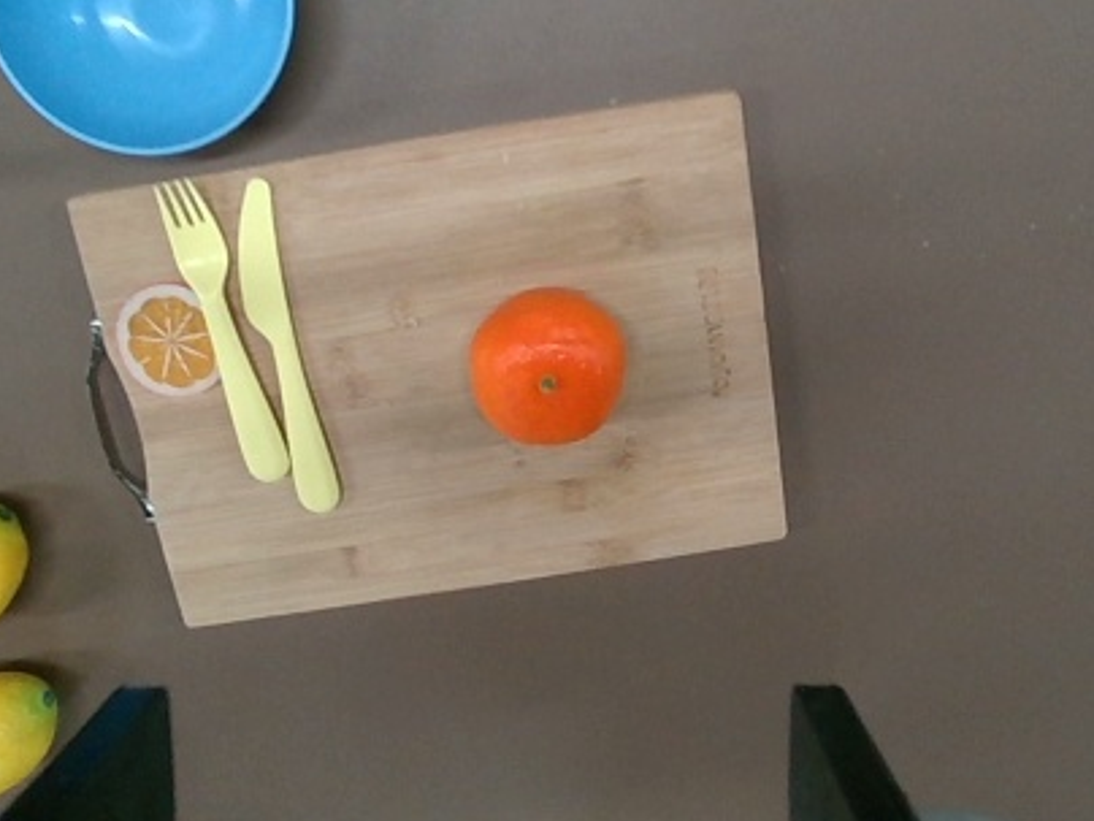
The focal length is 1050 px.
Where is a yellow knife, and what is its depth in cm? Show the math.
Pixel: (261, 266)
Opposite edges: (244, 196), (318, 510)
Apparent size = √((318 − 244)² + (510 − 196)²) = 323 px
Physical size ≈ 16.5 cm
Depth = focal length × physical size ÷ apparent size = 1050 × 16.5 ÷ 323 = 53.6 cm
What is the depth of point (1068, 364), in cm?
55.1
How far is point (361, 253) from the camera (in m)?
0.515
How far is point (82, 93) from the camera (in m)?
0.471
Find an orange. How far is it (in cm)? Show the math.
Pixel: (551, 353)
Opposite edges: (548, 288), (548, 443)
Apparent size = 443 − 288 = 155 px
Physical size ≈ 7.2 cm
Depth = focal length × physical size ÷ apparent size = 1050 × 7.2 ÷ 155 = 48.8 cm
